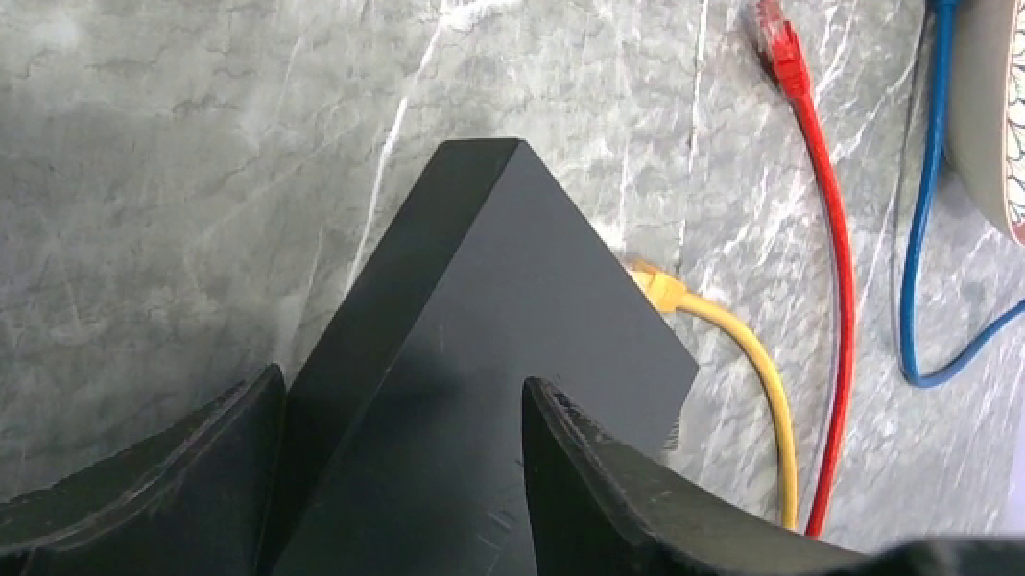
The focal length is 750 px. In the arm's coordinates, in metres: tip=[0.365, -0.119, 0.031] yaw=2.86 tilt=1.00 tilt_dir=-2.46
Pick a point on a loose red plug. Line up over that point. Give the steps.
Loose red plug: pixel (774, 29)
Going straight down, the gripper lands at: (397, 391)
Error right in the image ≈ 0.169 m
Error up in the image ≈ 0.099 m
Image right, in the arm's axes = (cos(yaw), sin(yaw)) = (cos(2.86), sin(2.86)) = (-0.961, 0.278)
Image up, in the arm's axes = (-sin(yaw), cos(yaw)) = (-0.278, -0.961)
Move = error right × image right + error up × image up = 0.169 × (-0.961, 0.278) + 0.099 × (-0.278, -0.961) = (-0.190, -0.048) m
Target = tip + move = (0.365, -0.119) + (-0.190, -0.048) = (0.175, -0.167) m
Length of the move = √((-0.190)² + (-0.048)²) = 0.196 m
Lined up to begin with (within 0.02 m)? 0.196 ≥ 0.02, so no
